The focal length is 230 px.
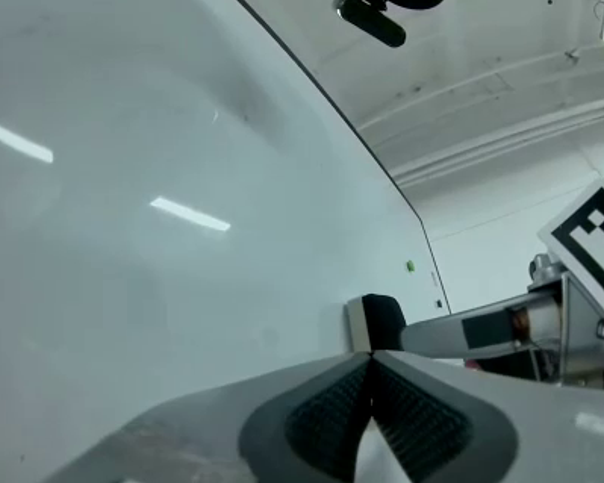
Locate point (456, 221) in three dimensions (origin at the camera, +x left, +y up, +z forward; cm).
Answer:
(-157.4, 19.9, 198.3)

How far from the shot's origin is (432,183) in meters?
2.296

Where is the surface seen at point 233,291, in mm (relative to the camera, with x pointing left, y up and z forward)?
(44, -32, 149)

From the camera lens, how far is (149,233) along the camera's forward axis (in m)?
0.121

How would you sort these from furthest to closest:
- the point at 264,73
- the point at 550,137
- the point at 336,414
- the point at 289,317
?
the point at 550,137 → the point at 264,73 → the point at 289,317 → the point at 336,414

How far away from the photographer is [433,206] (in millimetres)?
2211

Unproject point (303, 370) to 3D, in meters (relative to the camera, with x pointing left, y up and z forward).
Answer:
(0.001, -0.050, 0.084)

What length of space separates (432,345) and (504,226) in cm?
237.7

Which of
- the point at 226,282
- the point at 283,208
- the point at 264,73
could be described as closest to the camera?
the point at 226,282

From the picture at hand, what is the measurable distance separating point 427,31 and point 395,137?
4.159 ft

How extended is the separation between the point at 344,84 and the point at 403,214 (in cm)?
231.5

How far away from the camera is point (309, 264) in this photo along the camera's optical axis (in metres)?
0.218

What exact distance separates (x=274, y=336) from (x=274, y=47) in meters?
0.453

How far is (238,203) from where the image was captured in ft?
0.585

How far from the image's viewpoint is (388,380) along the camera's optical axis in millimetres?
81

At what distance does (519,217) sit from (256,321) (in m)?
2.541

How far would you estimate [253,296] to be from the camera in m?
0.159

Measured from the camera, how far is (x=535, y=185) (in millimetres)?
1503

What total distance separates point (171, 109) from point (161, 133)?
2.7 cm

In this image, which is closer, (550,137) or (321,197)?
(321,197)

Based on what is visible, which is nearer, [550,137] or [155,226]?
[155,226]

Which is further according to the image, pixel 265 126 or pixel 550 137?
pixel 550 137

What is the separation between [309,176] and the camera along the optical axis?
28.0 centimetres
